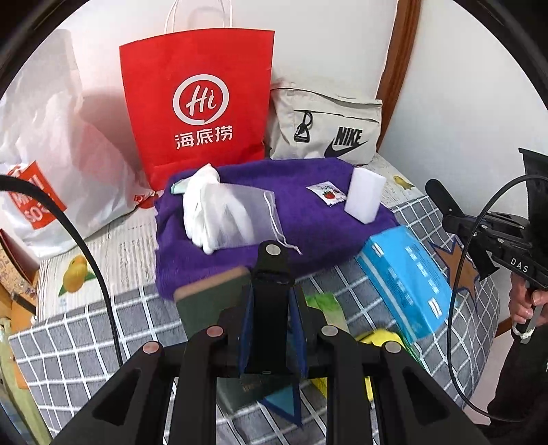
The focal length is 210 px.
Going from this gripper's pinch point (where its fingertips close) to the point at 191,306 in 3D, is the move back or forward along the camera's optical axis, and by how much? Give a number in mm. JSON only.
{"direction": "forward", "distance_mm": 39}

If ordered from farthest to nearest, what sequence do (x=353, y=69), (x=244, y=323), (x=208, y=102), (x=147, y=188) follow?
(x=353, y=69), (x=147, y=188), (x=208, y=102), (x=244, y=323)

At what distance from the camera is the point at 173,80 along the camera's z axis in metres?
0.208

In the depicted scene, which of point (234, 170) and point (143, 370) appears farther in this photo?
point (234, 170)

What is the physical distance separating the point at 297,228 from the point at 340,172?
6.85 inches

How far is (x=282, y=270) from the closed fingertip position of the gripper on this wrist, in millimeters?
17

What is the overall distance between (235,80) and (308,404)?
1.405ft

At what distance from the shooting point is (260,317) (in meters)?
0.114

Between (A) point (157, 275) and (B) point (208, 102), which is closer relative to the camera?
(A) point (157, 275)

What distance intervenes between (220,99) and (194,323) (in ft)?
0.983

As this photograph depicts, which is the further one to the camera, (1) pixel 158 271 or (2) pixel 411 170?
(2) pixel 411 170

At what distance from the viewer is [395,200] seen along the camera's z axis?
41.0 cm

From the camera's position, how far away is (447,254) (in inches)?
13.03

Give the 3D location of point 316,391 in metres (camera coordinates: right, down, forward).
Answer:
(0.050, 0.167, 0.181)

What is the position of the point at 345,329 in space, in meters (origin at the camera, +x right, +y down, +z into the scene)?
(0.078, 0.096, 0.197)

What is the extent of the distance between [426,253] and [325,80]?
0.422 meters

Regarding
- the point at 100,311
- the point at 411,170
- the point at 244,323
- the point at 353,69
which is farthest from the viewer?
the point at 411,170

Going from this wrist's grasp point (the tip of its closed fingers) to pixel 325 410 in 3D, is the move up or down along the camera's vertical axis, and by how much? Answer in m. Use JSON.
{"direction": "down", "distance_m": 0.150}

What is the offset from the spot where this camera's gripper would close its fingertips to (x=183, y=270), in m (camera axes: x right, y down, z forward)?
(-0.089, -0.002, 0.071)

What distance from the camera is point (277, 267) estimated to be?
0.424 feet

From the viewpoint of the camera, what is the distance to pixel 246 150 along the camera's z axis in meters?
0.355

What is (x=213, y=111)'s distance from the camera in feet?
0.895

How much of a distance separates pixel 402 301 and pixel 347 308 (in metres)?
0.074

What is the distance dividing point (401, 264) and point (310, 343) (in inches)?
8.77

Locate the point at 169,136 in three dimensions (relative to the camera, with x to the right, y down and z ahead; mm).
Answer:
(-158, -160, 276)

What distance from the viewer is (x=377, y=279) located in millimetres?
261

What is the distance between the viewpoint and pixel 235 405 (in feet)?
0.404
